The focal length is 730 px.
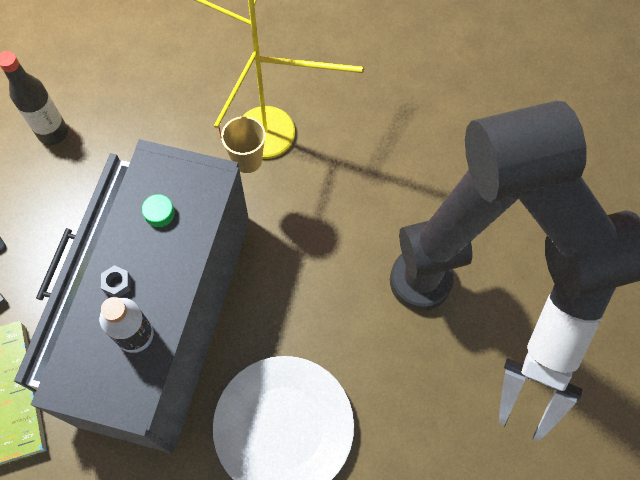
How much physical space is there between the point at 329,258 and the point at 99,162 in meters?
0.479

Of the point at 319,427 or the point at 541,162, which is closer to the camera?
the point at 541,162

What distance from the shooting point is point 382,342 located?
4.116ft

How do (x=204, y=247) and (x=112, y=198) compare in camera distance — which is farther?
(x=112, y=198)

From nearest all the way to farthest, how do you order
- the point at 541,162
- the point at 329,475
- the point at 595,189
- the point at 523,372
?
1. the point at 541,162
2. the point at 523,372
3. the point at 329,475
4. the point at 595,189

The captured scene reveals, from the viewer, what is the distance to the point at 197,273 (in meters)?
1.074

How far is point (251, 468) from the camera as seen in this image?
116.2cm

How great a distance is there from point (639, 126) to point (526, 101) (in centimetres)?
22.4

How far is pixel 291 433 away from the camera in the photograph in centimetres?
119.0

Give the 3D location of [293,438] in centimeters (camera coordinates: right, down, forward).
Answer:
(-4.3, 32.5, 118.7)

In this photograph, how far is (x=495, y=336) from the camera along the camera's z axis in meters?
1.261

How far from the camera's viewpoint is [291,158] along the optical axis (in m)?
1.391

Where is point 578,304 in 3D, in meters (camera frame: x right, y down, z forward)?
(0.296, 0.074, 0.830)

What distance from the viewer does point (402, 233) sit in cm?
113.7

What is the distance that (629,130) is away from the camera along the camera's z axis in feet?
4.670

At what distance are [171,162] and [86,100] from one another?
40.0 cm

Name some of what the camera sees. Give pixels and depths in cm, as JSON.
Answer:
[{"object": "cup", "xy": [244, 141], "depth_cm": 119.9}]

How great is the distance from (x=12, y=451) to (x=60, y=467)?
3.09 inches
